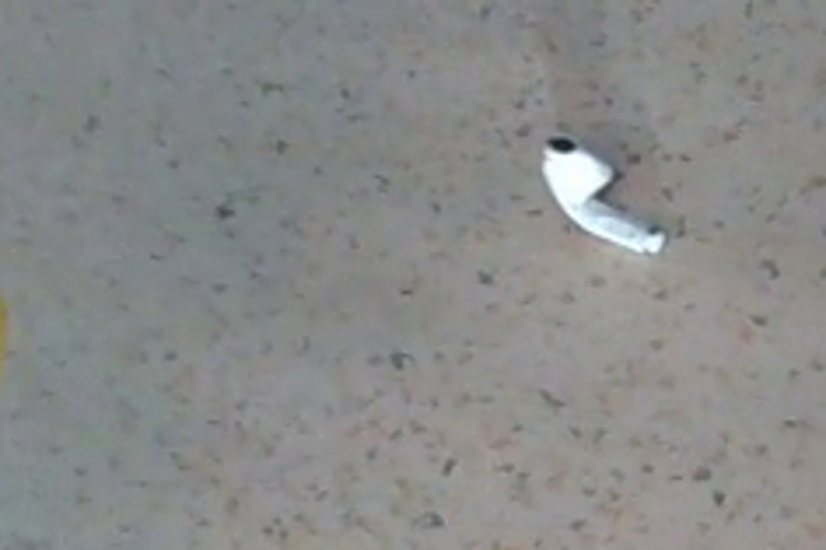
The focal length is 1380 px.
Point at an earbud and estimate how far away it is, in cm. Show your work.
Location: (586, 183)
Opposite edges: (548, 140), (637, 253)
Apparent size = √((637 − 548)² + (253 − 140)²) = 144 px
Actual size ≈ 2.9 cm
Distance = focal length × actual size ÷ apparent size = 1380 × 2.9 ÷ 144 = 27.8 cm
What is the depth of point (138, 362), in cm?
34.5
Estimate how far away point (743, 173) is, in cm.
27.6
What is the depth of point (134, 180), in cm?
36.7
